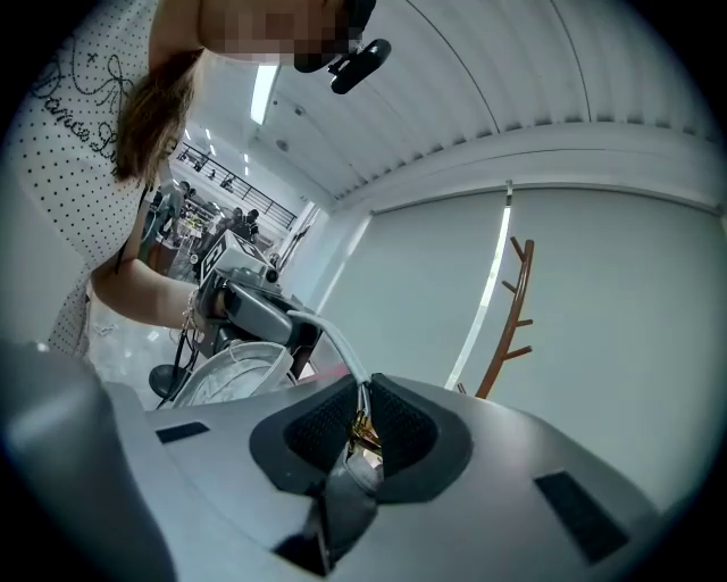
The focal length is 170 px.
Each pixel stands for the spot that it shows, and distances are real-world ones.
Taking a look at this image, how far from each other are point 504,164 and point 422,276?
3.551 ft

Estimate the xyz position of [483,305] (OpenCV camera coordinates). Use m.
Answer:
(0.650, 0.077, 0.849)

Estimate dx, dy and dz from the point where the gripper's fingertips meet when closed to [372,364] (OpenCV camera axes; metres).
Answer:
(0.052, 0.482, 1.104)

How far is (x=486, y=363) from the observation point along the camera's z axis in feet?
2.34

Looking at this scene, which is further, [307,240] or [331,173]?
[307,240]

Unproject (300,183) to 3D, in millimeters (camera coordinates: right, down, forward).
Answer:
(-1069, -1762, 2458)

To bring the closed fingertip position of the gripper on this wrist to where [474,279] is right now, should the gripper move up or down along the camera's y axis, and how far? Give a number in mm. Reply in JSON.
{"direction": "up", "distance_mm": 128}

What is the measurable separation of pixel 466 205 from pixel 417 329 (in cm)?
107.5

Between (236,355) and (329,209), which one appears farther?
(329,209)

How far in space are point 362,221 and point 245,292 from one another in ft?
7.53

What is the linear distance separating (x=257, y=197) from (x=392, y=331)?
7.16 meters

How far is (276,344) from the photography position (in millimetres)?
137

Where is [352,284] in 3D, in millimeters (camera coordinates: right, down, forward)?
(-142, -71, 1854)

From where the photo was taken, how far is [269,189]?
550.1 cm

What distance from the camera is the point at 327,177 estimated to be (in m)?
2.38

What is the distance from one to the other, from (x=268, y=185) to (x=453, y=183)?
22.212 feet

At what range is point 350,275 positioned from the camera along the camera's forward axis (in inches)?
77.44

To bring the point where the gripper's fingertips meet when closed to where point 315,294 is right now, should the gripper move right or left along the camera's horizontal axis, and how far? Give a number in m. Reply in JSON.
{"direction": "left", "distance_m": 0.614}

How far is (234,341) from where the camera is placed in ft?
0.54

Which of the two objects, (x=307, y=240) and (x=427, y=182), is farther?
(x=307, y=240)

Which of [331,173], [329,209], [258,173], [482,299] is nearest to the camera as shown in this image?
[482,299]

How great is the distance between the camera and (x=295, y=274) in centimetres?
286.5

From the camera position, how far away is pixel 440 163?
1258 mm

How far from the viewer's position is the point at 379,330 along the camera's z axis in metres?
1.31

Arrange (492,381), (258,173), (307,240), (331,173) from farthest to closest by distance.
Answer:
(258,173)
(307,240)
(331,173)
(492,381)

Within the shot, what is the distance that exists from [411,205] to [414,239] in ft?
1.76

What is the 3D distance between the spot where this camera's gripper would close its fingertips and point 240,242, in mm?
224
